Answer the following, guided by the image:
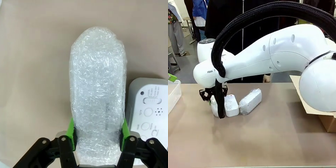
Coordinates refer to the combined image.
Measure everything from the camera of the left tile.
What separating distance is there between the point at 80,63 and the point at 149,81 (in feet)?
0.319

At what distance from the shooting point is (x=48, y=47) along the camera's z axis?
0.192m

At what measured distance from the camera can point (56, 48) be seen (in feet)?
0.625

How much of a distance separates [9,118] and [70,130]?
196 mm

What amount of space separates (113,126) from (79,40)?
89mm

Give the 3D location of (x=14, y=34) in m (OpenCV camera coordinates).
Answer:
(-0.129, -0.091, 0.196)

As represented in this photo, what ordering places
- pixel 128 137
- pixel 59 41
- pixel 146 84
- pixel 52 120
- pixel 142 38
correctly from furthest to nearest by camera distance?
pixel 52 120 → pixel 59 41 → pixel 142 38 → pixel 146 84 → pixel 128 137

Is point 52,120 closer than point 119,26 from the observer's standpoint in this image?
No

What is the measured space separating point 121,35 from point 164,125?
0.142 m

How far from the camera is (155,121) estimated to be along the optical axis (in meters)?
0.143

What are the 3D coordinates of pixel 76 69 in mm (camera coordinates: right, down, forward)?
(-7, -13, 114)

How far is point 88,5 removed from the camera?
168 millimetres

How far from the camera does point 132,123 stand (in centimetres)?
15.0

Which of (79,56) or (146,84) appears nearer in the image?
(79,56)

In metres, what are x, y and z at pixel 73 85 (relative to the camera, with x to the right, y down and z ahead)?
(-0.010, 0.001, 0.119)

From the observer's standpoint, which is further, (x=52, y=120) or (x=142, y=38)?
(x=52, y=120)

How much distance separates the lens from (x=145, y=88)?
137 millimetres

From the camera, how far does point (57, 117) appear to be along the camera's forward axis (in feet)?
0.711

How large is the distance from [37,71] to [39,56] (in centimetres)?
2.4

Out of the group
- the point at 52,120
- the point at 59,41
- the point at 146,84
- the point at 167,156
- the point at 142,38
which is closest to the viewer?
the point at 167,156

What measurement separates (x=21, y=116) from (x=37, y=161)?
170mm

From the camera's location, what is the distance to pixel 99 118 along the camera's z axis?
4.72 inches

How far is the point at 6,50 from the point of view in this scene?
20.6 cm
